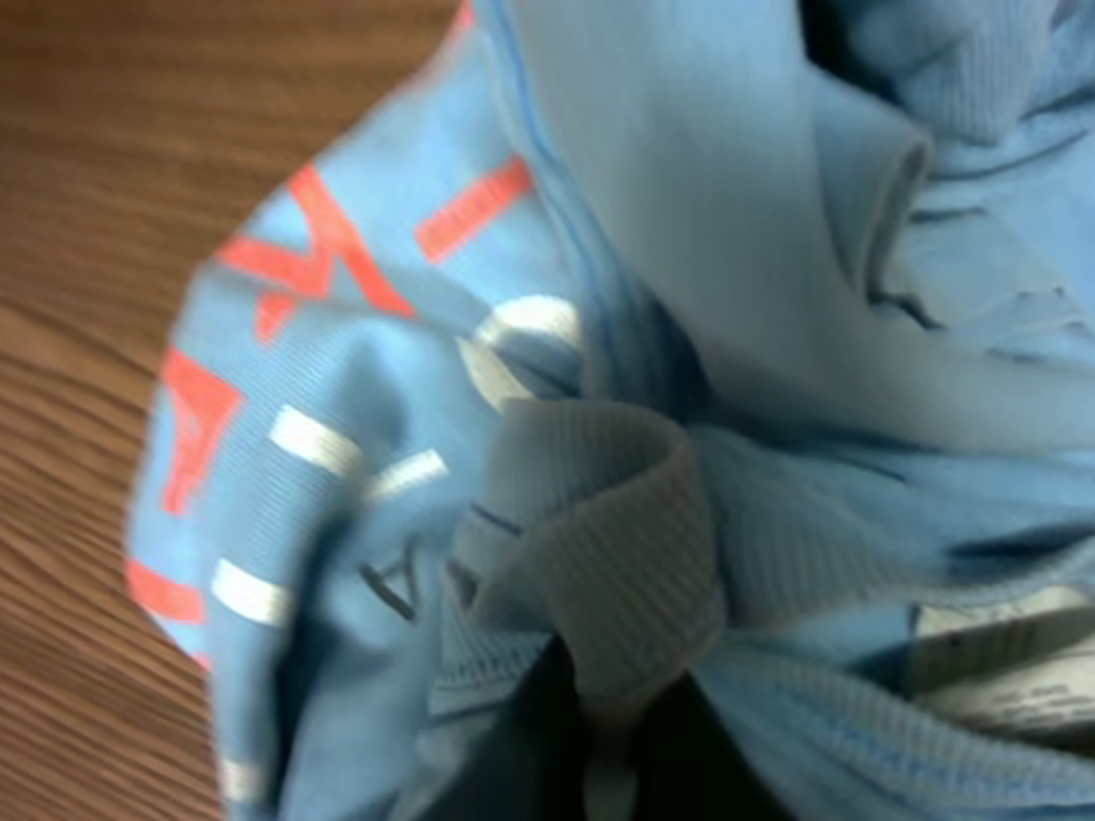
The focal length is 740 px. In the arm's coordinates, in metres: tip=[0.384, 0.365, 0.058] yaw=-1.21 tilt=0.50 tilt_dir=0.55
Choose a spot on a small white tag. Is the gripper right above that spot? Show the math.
Small white tag: at (1032, 669)
Where the gripper would land: (605, 679)
Error right in the picture ~ 0.059 m
Error up in the picture ~ -0.001 m
Picture right, in the arm's axes = (cos(yaw), sin(yaw)) = (cos(-1.21), sin(-1.21)) = (0.353, -0.936)
Picture up, in the arm's axes = (-sin(yaw), cos(yaw)) = (0.936, 0.353)
Move = error right * picture right + error up * picture up = 0.059 * (0.353, -0.936) + (-0.001) * (0.936, 0.353) = (0.020, -0.056) m
Target = tip + move = (0.384, 0.365) + (0.020, -0.056) = (0.404, 0.309) m
Distance to move = sqrt(0.020**2 + (-0.056)**2) = 0.059 m
Lined up (within 0.02 m)? 0.059 >= 0.02, so no
